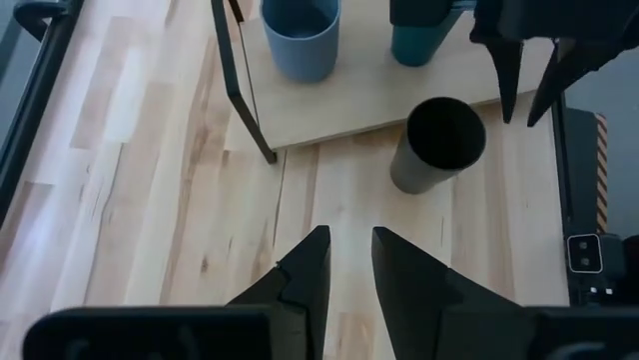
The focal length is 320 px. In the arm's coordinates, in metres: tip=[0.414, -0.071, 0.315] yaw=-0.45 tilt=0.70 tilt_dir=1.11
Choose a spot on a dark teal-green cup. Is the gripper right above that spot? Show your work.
Dark teal-green cup: pixel (424, 40)
Where the gripper would land: (328, 285)
Gap right in the image ≈ 0.109 m
Gap up in the image ≈ 0.261 m
Image right, in the arm's axes = (cos(yaw), sin(yaw)) = (cos(-0.45), sin(-0.45)) = (0.900, -0.435)
Image up, in the arm's axes = (-sin(yaw), cos(yaw)) = (0.435, 0.900)
Move = gap right × image right + gap up × image up = 0.109 × (0.900, -0.435) + 0.261 × (0.435, 0.900) = (0.212, 0.187) m
Target = tip + move = (0.414, -0.071) + (0.212, 0.187) = (0.626, 0.116) m
Length of the move = √(0.212² + 0.187²) = 0.283 m
Lined up (within 0.02 m)? 0.283 ≥ 0.02, so no
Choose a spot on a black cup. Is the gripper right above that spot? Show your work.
Black cup: pixel (438, 145)
Where the gripper would land: (328, 285)
Gap right in the image ≈ 0.124 m
Gap up in the image ≈ 0.148 m
Image right, in the arm's axes = (cos(yaw), sin(yaw)) = (cos(-0.45), sin(-0.45)) = (0.900, -0.435)
Image up, in the arm's axes = (-sin(yaw), cos(yaw)) = (0.435, 0.900)
Move = gap right × image right + gap up × image up = 0.124 × (0.900, -0.435) + 0.148 × (0.435, 0.900) = (0.176, 0.079) m
Target = tip + move = (0.414, -0.071) + (0.176, 0.079) = (0.590, 0.008) m
Length of the move = √(0.176² + 0.079²) = 0.193 m
Lined up (within 0.02 m)? 0.193 ≥ 0.02, so no
